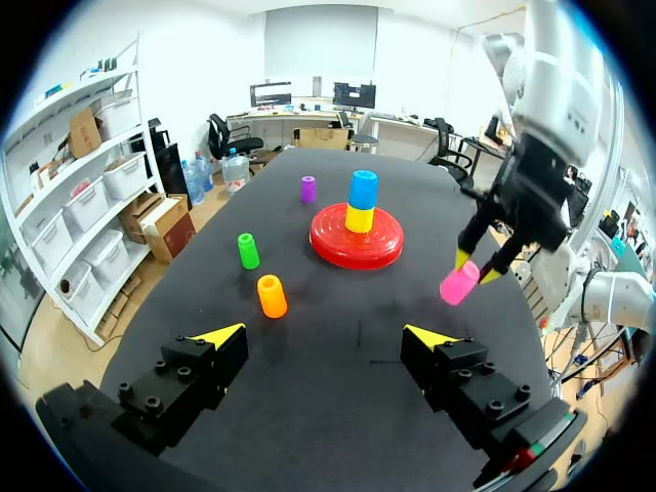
What's the camera's distance to pixel column 509, row 175 (centimeters)? No need to be exact. Say it as you would aloud. Answer: fourteen centimetres
Estimate, in the real 3D scene, the distance from pixel column 234, row 140 to pixel column 509, row 175. (in centimeters) No need to be exact. Say it as you would aloud. Answer: three hundred twenty-two centimetres
I want to know how far pixel column 451, row 135 is from pixel column 385, row 263. (in centimeters) No need to be exact. Say it as you would aloud. Answer: two hundred seventy-eight centimetres
